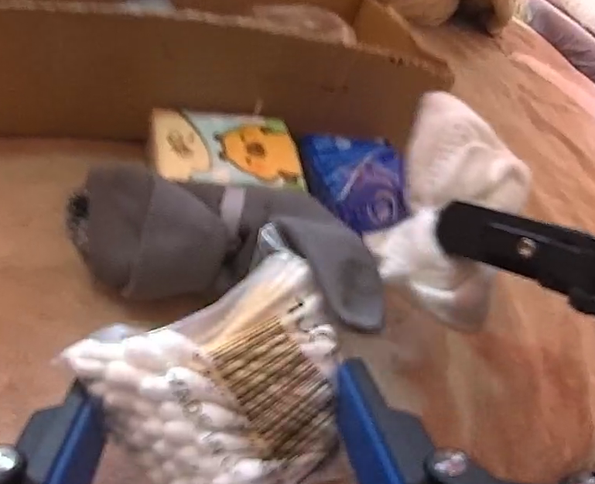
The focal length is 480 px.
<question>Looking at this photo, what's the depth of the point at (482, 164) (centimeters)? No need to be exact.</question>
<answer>17 centimeters</answer>
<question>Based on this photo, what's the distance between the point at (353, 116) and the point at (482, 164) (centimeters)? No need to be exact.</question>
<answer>9 centimeters</answer>
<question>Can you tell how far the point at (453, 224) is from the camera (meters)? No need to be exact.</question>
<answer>0.16 meters</answer>
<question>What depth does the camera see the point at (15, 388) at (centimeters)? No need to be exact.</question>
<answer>12 centimeters</answer>
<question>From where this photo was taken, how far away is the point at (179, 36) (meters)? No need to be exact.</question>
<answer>0.17 meters</answer>
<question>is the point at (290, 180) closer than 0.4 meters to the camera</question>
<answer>Yes</answer>
